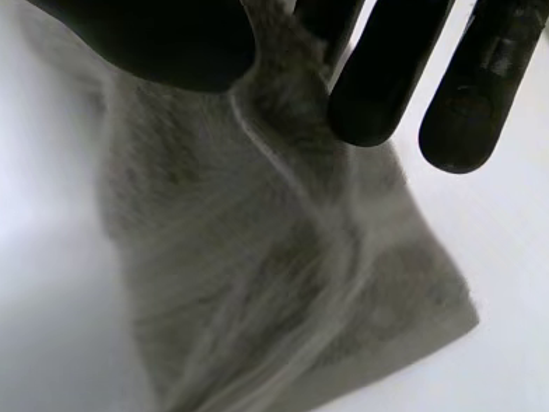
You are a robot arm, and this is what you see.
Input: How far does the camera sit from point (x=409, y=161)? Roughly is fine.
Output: Maybe 426mm.
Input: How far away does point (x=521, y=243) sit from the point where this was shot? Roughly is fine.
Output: 461mm or so.
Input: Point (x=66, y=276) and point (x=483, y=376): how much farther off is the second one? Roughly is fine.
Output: About 115mm.
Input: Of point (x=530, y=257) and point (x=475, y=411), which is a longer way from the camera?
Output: Probably point (x=530, y=257).
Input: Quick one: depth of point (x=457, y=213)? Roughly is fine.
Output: Maybe 434mm.
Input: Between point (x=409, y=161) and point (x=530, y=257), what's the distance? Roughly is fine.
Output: ~137mm
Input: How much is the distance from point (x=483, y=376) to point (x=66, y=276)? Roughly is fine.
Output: Somewhere around 295mm.
